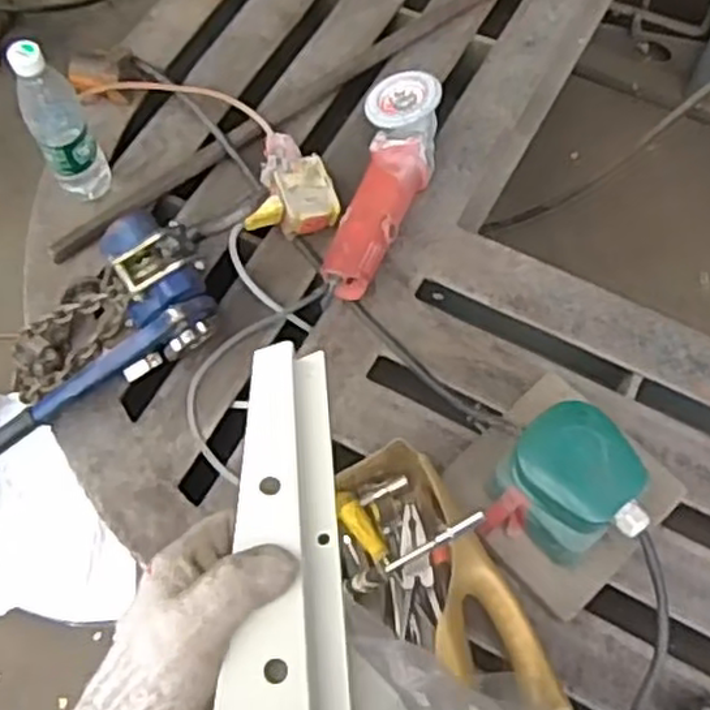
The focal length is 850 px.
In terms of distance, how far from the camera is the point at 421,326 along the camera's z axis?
0.97 meters

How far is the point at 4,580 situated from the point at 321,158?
79.6 cm

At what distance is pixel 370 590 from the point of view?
31.33 inches

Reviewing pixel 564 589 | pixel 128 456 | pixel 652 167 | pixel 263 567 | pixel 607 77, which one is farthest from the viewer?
pixel 607 77

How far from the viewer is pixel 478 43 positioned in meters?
1.16

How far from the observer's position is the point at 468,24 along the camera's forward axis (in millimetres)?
1174

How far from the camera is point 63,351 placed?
951mm

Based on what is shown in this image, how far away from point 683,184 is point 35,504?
124.5cm

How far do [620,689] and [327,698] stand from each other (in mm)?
480

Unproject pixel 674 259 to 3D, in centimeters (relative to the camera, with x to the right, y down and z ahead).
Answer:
(58.5, -17.4, 156.8)

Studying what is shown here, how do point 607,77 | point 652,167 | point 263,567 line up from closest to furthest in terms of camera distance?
1. point 263,567
2. point 652,167
3. point 607,77

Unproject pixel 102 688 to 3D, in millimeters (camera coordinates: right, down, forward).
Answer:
(-121, 160, 409)

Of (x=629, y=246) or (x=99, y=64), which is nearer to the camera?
(x=99, y=64)

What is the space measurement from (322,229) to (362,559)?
39.5 cm

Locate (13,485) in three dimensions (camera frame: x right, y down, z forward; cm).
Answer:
(-52.4, 20.0, 130.0)

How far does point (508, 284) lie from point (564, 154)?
90.0cm

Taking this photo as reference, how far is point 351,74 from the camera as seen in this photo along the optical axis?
113.1 centimetres

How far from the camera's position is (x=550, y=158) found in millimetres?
1807

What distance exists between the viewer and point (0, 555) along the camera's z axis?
1282mm

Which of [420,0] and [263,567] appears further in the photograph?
[420,0]

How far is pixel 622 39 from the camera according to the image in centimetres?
167.8

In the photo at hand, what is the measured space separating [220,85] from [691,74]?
1.02 metres

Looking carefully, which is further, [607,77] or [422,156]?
[607,77]
